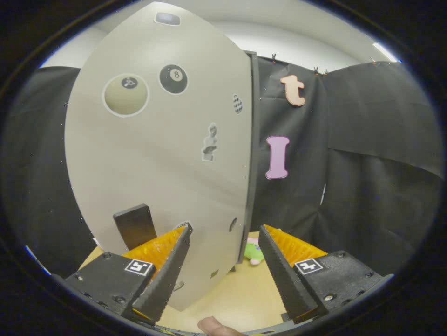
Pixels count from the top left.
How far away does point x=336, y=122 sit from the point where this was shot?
~78.1 cm
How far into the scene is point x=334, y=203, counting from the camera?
~83.6 cm
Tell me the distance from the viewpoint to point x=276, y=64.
~76.1 cm
